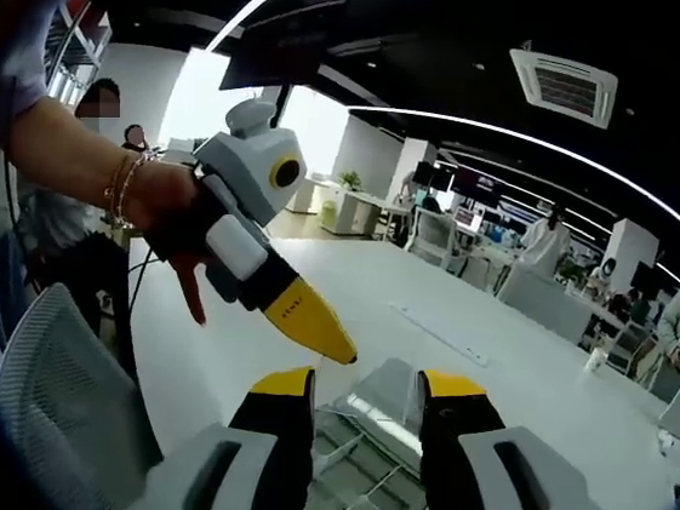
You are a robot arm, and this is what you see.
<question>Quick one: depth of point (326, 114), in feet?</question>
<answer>Maybe 15.6 feet.</answer>
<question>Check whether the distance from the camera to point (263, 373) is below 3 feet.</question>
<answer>Yes</answer>
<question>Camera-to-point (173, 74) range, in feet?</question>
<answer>Close to 8.1 feet.</answer>
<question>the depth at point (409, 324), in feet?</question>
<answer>I'd say 1.9 feet.</answer>
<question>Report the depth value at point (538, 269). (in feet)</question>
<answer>Point (538, 269) sits about 5.9 feet away.</answer>
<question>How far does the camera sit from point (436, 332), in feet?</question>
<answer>About 1.9 feet.</answer>
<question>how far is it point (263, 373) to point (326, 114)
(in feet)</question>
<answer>Just about 17.8 feet.</answer>
